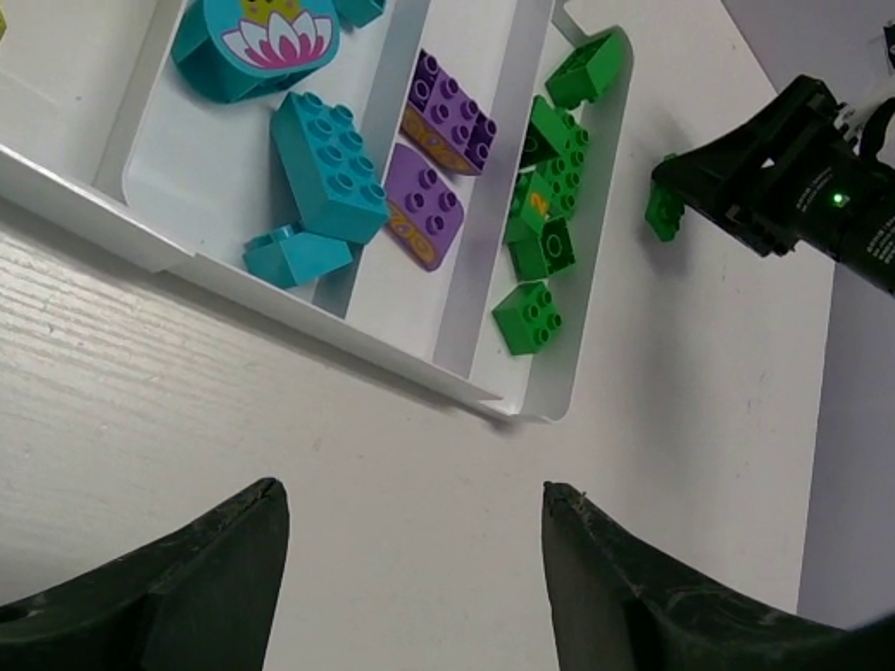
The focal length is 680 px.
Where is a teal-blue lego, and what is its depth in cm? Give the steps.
Location: (330, 168)
Edge pixels: (304, 94), (355, 243)
Size in the image = sqrt((355 - 304)**2 + (243 - 94)**2) = 157 px
Real size ~ 6.6 cm
Distance from the camera = focal length * real size / size in the image = 680 * 6.6 / 157 = 28.6 cm
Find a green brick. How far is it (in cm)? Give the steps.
Location: (528, 318)
Edge pixels: (515, 290), (541, 348)
Size in the image = sqrt((541 - 515)**2 + (348 - 290)**2) = 64 px
Real size ~ 3.8 cm
Distance from the camera = focal length * real size / size in the image = 680 * 3.8 / 64 = 40.4 cm
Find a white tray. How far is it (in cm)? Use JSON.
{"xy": [76, 121], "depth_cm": 24.8}
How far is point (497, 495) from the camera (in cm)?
40.8
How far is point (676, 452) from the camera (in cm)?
55.3
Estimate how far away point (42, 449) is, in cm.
24.4
